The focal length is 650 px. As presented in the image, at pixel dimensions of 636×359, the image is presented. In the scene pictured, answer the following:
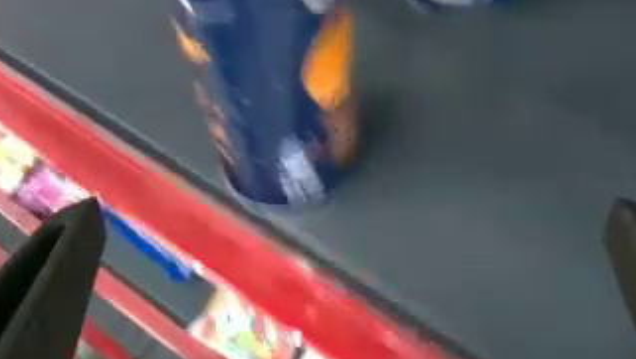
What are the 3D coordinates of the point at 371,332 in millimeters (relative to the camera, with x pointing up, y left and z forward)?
(-63, -22, 264)

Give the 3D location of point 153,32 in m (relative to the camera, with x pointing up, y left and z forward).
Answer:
(0.084, 0.096, 0.385)

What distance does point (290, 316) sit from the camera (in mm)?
296

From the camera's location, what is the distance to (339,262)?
27.6cm

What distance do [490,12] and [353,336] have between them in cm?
19.2

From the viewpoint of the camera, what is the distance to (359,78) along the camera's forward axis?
0.337 metres

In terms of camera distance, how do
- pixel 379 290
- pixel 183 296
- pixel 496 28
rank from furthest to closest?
pixel 183 296 > pixel 496 28 > pixel 379 290

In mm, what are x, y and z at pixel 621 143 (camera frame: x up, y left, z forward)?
(16, -140, 307)

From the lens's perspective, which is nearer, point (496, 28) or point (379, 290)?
point (379, 290)

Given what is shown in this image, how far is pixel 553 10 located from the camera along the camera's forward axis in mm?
358

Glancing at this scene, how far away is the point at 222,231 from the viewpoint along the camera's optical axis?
303 mm

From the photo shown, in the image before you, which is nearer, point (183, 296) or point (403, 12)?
point (403, 12)

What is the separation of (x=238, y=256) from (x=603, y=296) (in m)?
0.158

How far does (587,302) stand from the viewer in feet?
0.856

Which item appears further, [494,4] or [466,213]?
[494,4]

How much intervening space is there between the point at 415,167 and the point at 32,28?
0.247 meters

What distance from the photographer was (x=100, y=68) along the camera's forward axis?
36.7 cm

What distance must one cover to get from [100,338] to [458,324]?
108.4 cm

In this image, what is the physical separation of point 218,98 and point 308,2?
0.053 m

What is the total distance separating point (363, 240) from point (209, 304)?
0.480 m

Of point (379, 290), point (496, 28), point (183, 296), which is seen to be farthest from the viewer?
point (183, 296)

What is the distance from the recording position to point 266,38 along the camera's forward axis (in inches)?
8.08

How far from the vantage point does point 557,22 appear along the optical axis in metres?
0.353
